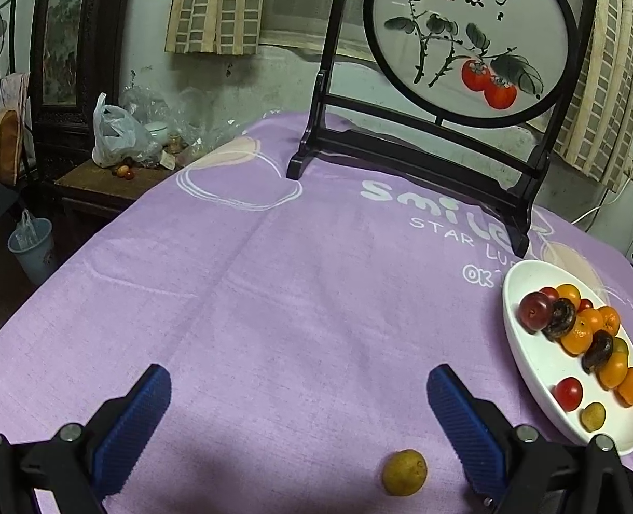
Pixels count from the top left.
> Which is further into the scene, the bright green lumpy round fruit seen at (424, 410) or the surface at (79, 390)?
I can't answer that: there isn't a bright green lumpy round fruit in the photo.
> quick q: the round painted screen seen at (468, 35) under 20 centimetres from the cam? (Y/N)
N
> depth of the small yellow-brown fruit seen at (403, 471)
The camera is 14.1 centimetres from the small yellow-brown fruit seen at (403, 471).
